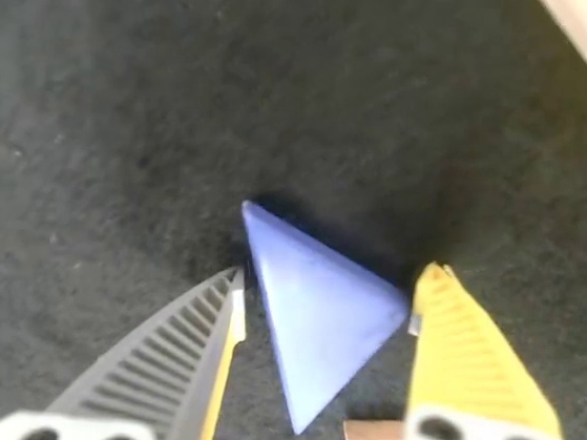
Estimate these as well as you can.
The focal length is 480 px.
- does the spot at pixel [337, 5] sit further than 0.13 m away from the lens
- no
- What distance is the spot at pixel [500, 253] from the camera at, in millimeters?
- About 120 mm.
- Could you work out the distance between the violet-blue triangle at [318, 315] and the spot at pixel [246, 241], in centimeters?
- They're about 2.6 cm apart.
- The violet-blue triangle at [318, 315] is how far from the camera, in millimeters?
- About 121 mm from the camera.
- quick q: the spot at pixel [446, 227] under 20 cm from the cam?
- yes
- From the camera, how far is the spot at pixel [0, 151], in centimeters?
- The depth is 10.4 cm.
